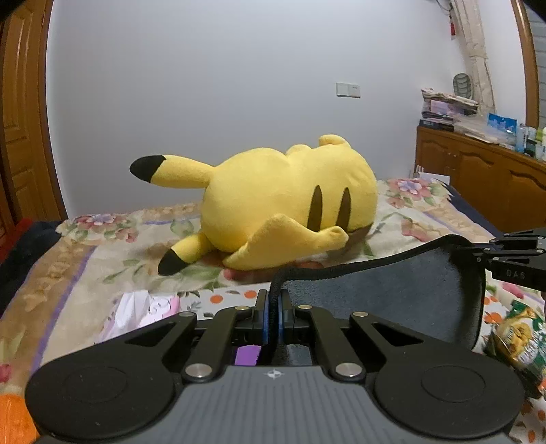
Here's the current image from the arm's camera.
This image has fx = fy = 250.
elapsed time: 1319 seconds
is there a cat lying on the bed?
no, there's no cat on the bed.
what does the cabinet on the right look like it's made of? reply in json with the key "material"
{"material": "wood"}
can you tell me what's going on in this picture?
a black gripper is in front of a bed with a floral cover, with a big yellow plush toy lying on it and a wooden cabinet off to the right.
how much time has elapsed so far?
1319 seconds
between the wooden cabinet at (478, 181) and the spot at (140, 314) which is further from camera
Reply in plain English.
Of the wooden cabinet at (478, 181) and the spot at (140, 314), the one sitting further away is the wooden cabinet.
